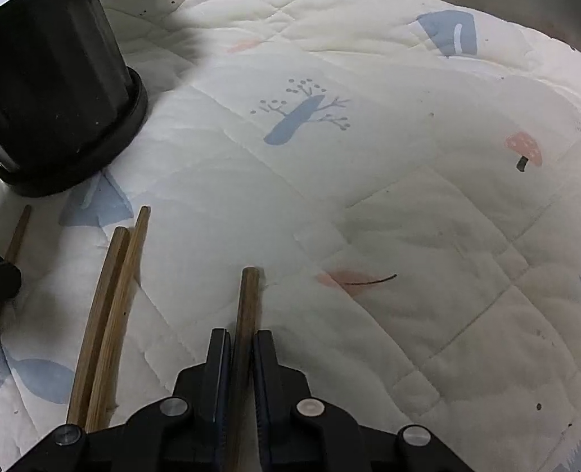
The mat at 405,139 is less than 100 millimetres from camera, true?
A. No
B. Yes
A
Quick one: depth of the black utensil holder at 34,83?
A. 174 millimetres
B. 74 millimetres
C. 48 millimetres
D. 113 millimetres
D
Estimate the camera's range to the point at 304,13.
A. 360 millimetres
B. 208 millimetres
B
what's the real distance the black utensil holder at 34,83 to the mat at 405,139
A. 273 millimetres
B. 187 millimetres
B
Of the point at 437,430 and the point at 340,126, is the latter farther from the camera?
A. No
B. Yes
B
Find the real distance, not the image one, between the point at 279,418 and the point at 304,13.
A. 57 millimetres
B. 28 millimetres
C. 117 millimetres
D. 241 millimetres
D
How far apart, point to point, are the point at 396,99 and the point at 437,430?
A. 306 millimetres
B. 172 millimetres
B
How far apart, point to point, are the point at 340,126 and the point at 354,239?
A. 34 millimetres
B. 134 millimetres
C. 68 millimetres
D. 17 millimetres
C
